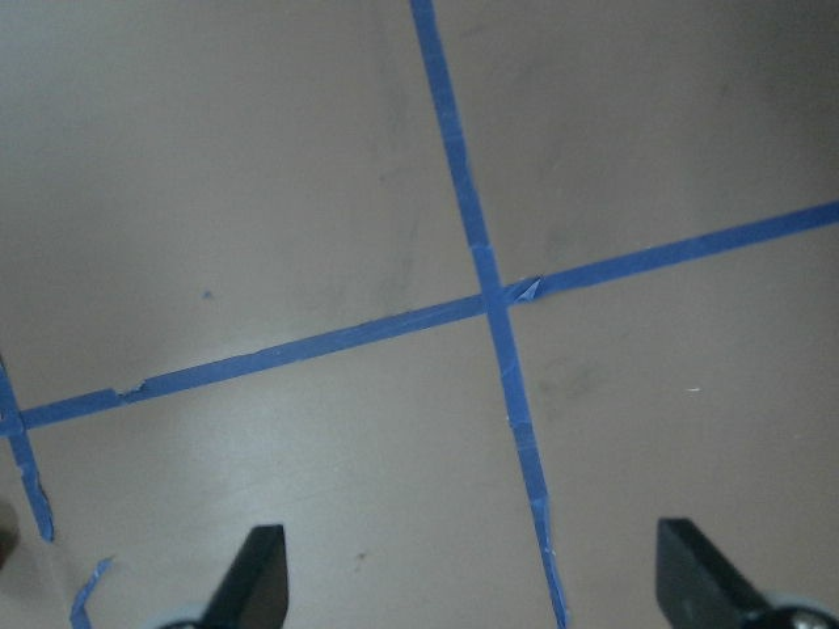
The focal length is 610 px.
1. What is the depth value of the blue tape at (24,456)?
approx. 29.4 centimetres
